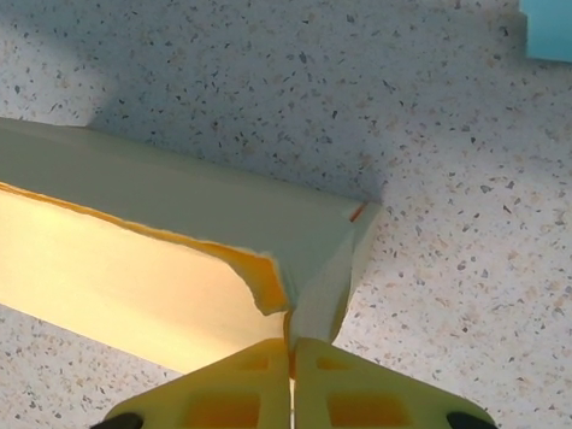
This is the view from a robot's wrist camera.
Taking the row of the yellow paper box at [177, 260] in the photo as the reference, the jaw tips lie below it.
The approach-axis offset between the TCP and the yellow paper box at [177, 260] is 1.9 centimetres.
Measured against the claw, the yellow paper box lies left.
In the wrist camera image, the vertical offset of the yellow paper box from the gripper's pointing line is 1.1 centimetres up.
